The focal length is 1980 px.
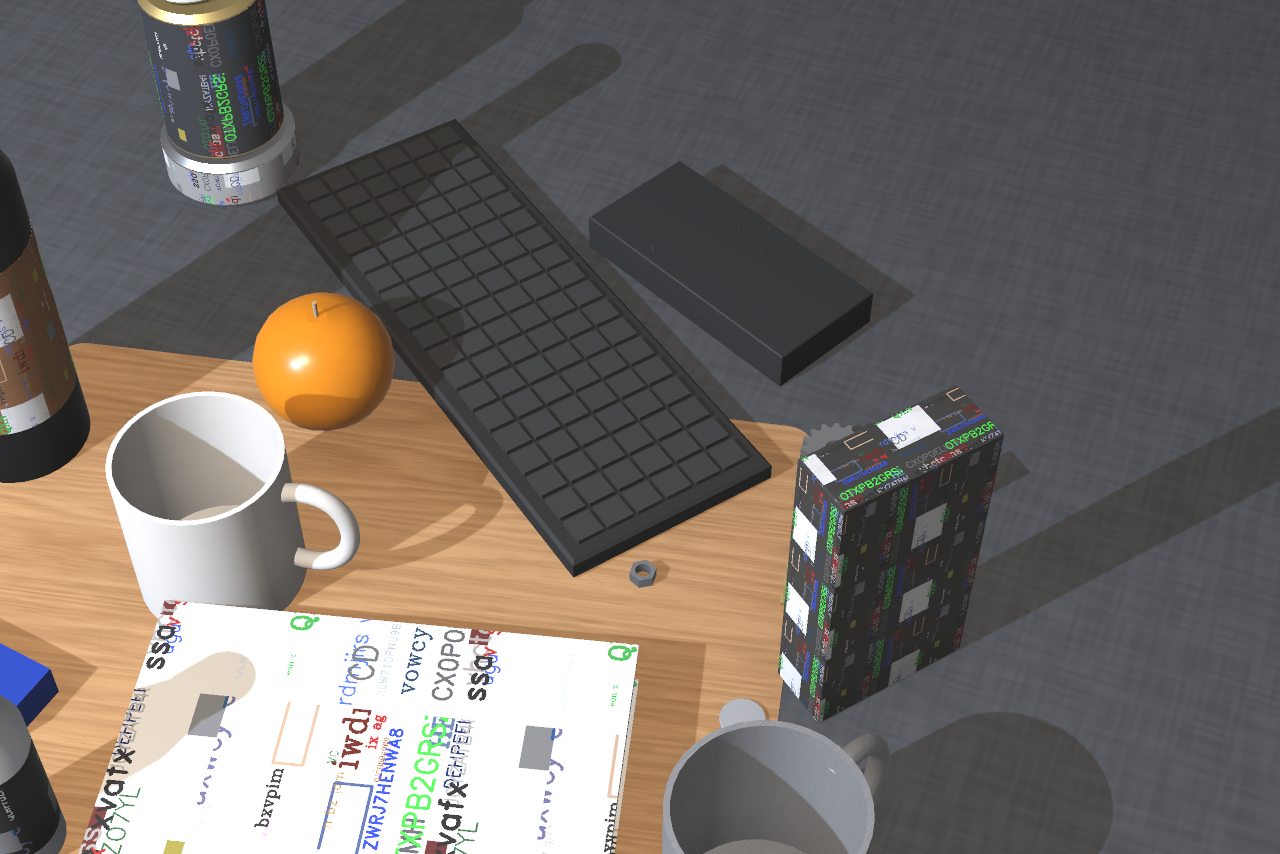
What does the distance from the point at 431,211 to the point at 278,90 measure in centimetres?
12.4

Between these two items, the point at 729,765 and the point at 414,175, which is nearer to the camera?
the point at 729,765

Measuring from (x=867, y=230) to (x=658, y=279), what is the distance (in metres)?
0.146

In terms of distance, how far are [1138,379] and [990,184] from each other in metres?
0.185

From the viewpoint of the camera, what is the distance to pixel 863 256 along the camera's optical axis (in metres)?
1.234

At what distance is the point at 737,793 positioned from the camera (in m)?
0.922

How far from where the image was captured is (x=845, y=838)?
0.907 m

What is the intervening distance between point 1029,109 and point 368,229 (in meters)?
0.451

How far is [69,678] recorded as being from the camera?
1022 millimetres

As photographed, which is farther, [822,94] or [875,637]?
[822,94]

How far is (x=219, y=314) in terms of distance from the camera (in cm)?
119.9

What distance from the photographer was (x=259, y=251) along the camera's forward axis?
1236 millimetres

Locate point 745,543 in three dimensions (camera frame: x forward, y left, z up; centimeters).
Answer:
(108.2, -5.8, -6.4)

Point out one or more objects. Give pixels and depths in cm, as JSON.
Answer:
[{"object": "nut", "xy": [642, 568], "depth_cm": 106.7}]

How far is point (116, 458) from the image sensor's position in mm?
1006

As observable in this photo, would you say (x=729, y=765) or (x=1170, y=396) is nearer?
(x=729, y=765)

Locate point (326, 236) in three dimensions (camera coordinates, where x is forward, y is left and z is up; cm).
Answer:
(122.4, 19.4, 11.8)

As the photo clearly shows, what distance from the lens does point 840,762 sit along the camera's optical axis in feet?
2.871
